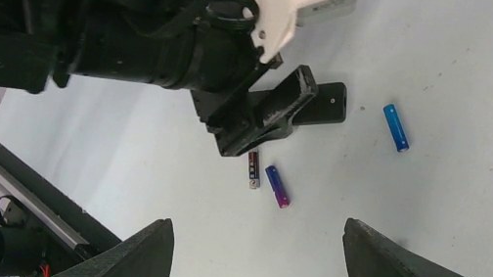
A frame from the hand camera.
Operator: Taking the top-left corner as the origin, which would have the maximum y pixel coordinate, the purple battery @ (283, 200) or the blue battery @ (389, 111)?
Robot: the purple battery
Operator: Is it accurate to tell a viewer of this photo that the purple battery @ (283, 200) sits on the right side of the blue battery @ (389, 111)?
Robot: no
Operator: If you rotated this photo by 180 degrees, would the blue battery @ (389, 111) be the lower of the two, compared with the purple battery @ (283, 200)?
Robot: yes
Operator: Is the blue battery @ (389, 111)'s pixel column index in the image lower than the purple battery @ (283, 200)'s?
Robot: no
